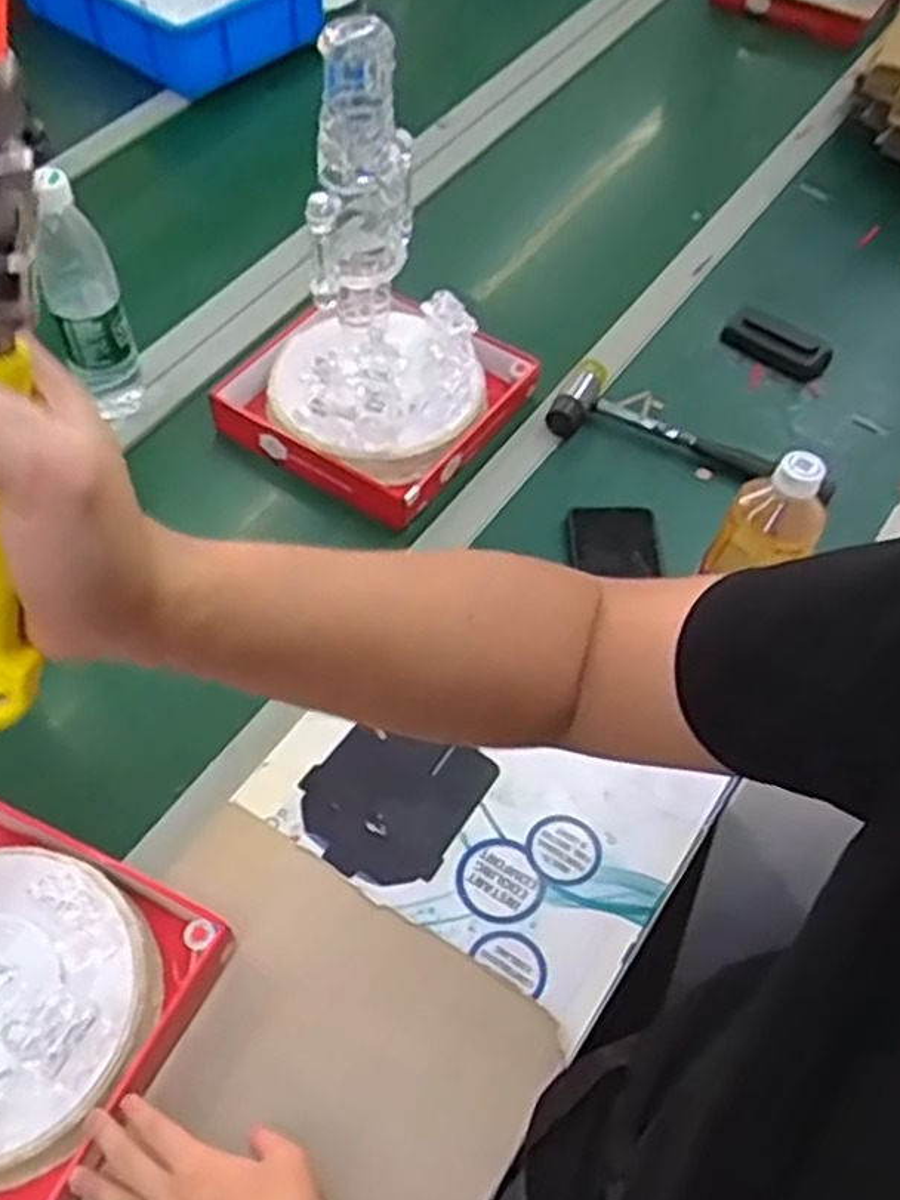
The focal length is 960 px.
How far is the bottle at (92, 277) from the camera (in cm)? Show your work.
Endpoints: (40, 167), (124, 420)
Real size ≈ 24.2 cm
Size in pixels = √((124 − 40)² + (420 − 167)²) = 267 px
Depth = focal length × real size / size in pixels = 960 × 24.2 / 267 = 87.0 cm
